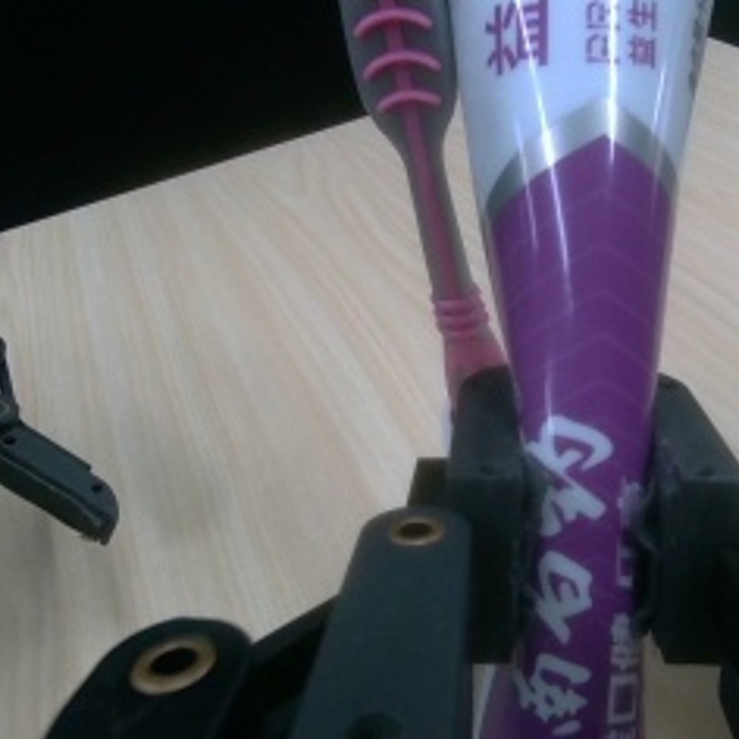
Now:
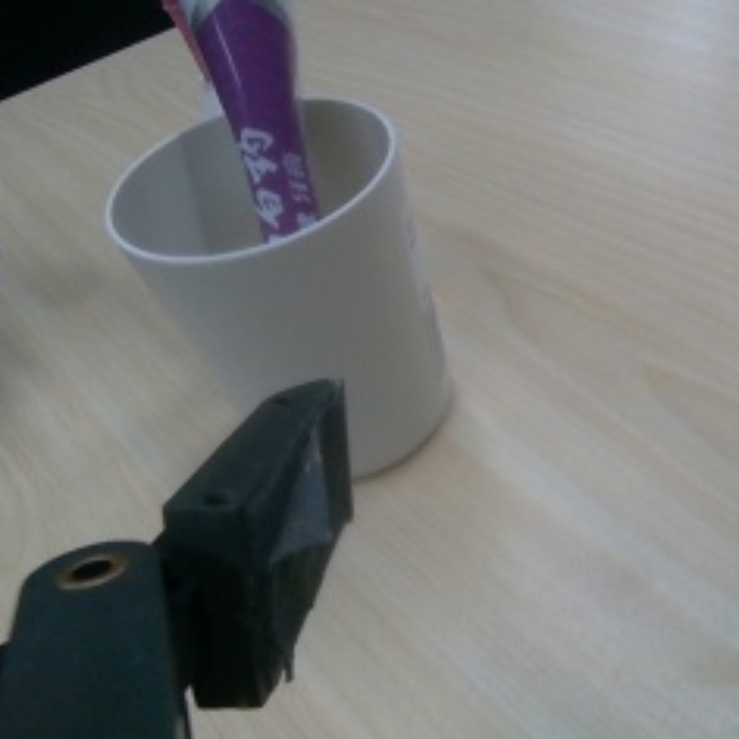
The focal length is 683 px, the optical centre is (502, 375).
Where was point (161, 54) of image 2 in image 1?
[364, 146]
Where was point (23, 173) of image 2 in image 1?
[187, 282]
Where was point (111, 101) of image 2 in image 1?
[300, 199]
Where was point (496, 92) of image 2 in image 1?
out of view
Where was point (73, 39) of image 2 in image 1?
[278, 96]
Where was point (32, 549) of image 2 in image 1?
out of view
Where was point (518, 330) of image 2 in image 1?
out of view
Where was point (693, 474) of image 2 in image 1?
out of view
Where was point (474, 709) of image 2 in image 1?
out of view
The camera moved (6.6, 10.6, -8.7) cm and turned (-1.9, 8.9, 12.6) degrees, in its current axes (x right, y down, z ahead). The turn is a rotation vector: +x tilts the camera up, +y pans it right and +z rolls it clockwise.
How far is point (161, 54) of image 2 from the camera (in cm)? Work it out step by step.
Same point in image 1: (364, 146)
Lens distortion: small
Corrected for the turn = (364, 146) rotated by (1.9, -8.9, -12.6) degrees = (194, 158)
Shift in y = 158 - 54 = 104 px
Pixels from centre = 158 - 375 = -217 px
Depth = (focal length * move down - pixels from centre * move ahead) / shift = (683 * 10.6 - (-217) * (-8.7)) / 104 = (7239.8 - 1887.9) / 104 = 5351.9 / 104 = 51.5 cm
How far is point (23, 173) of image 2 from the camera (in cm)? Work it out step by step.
Same point in image 1: (187, 282)
Lens distortion: small
Corrected for the turn = (187, 282) rotated by (1.9, -8.9, -12.6) degrees = (29, 340)
Shift in y = 340 - 173 = 167 px
Pixels from centre = 340 - 375 = -35 px
Depth = (focal length * move down - pixels from centre * move ahead) / shift = (683 * 10.6 - (-35) * (-8.7)) / 167 = (7239.8 - 304.5) / 167 = 6935.3 / 167 = 41.5 cm
